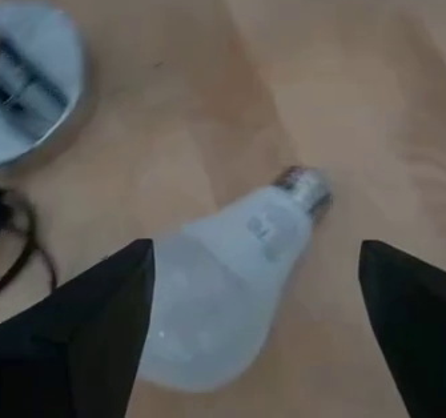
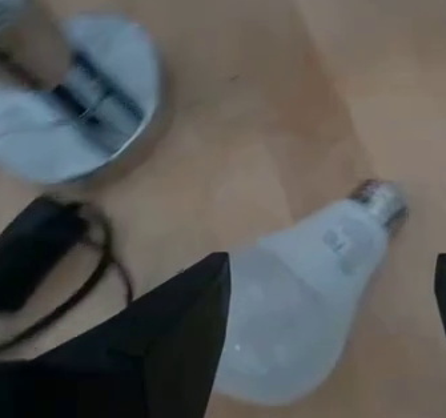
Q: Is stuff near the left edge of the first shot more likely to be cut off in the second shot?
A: no
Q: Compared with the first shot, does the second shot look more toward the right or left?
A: left
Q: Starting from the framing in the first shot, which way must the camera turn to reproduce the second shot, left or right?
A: left
